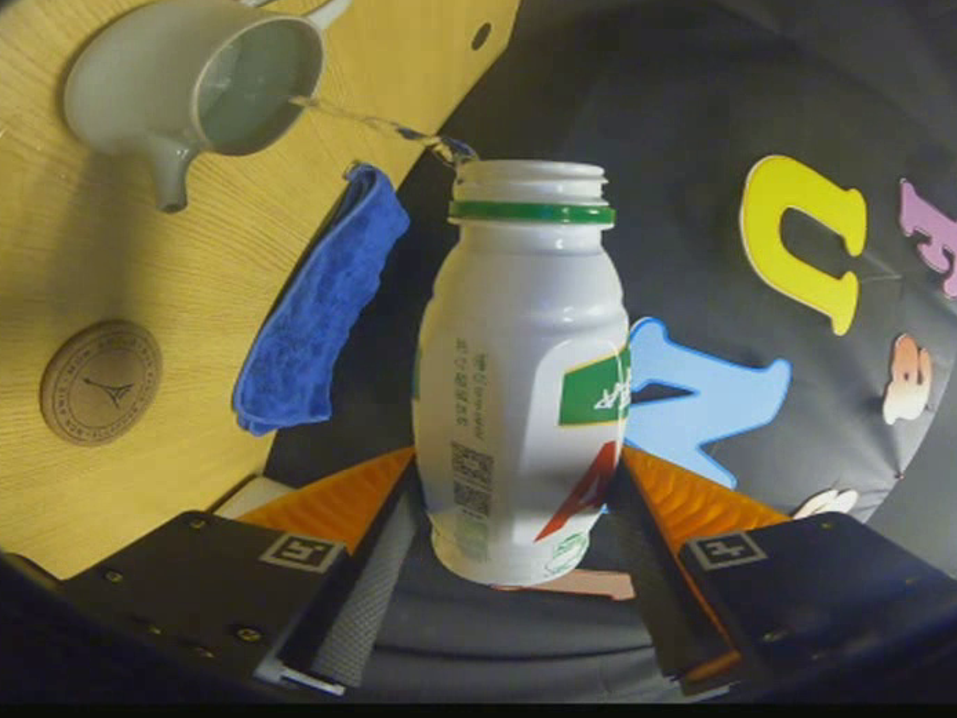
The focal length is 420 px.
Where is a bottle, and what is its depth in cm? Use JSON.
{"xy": [524, 356], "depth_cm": 9.0}
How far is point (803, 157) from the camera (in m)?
0.461
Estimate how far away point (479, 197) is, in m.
0.092
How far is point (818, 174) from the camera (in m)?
0.460
